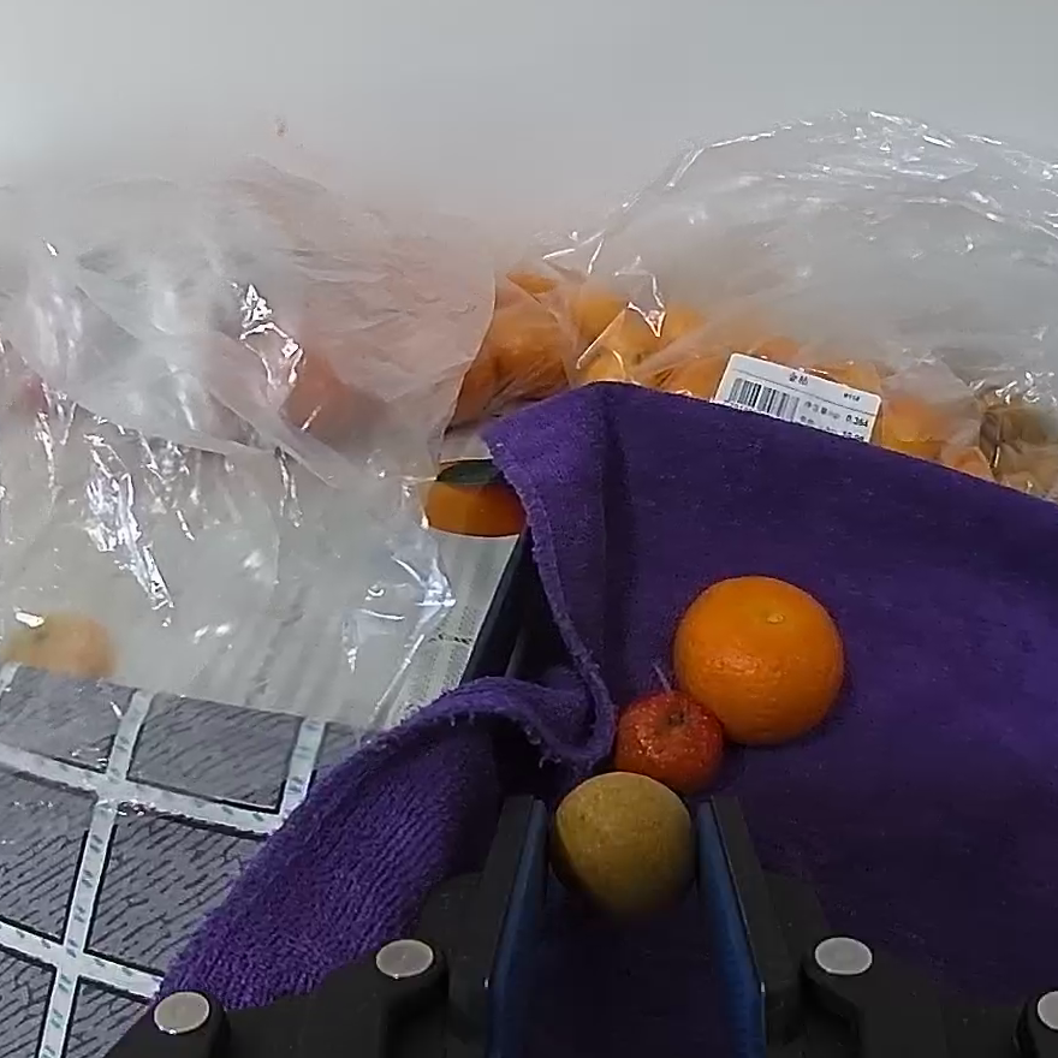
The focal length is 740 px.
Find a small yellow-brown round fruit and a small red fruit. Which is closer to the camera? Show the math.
Small yellow-brown round fruit: at (623, 844), depth ≈ 11.1 cm
Small red fruit: at (669, 742), depth ≈ 14.7 cm
Compare the depths: 11.1 < 14.7
Answer: small yellow-brown round fruit
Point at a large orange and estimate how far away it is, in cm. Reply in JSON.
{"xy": [759, 658], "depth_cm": 15.6}
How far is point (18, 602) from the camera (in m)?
0.14
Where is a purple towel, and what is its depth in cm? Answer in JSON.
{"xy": [993, 661], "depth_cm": 20.5}
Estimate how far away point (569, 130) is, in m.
0.27
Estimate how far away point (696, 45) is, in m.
0.24
